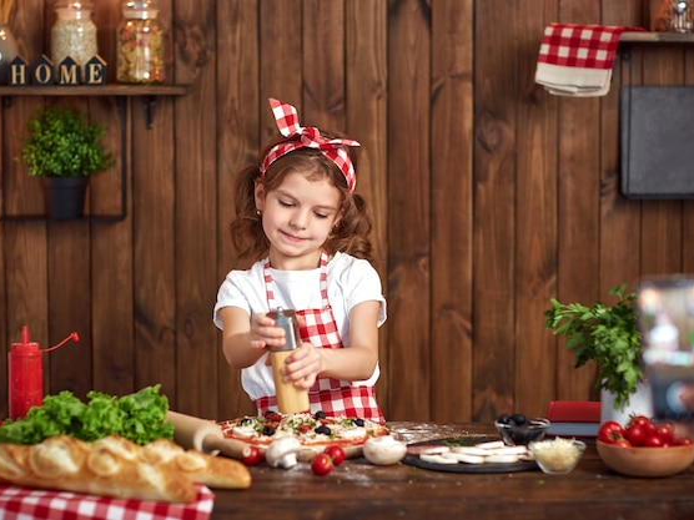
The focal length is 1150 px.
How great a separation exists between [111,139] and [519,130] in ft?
4.15

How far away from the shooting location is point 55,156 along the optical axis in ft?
11.0

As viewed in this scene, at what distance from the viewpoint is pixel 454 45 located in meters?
3.57

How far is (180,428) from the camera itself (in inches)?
79.9

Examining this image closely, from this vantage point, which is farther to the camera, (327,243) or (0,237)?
(0,237)

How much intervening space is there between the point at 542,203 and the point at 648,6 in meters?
0.69

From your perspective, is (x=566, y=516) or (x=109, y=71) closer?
(x=566, y=516)

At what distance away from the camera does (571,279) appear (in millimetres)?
3649

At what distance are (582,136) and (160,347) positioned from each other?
1.48m

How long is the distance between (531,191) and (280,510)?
6.80 feet

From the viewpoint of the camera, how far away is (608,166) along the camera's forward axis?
3.62m

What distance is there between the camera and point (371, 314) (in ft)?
8.48

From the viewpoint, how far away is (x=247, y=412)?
11.9 feet

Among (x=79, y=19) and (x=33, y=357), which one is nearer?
(x=33, y=357)

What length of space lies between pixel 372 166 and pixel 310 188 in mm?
1121

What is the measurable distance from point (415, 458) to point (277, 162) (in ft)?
2.71

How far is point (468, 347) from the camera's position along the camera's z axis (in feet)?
12.0

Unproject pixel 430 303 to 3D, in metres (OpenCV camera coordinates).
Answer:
(0.26, 0.14, 3.62)

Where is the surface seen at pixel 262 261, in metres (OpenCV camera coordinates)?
(-0.20, 0.00, 2.69)

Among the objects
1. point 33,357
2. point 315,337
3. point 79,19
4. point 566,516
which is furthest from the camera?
point 79,19

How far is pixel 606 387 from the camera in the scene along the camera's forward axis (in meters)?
2.09

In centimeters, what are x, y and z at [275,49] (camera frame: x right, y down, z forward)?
(-22, -65, 353)

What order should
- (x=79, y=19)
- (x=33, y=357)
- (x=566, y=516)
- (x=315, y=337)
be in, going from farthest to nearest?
(x=79, y=19)
(x=315, y=337)
(x=33, y=357)
(x=566, y=516)
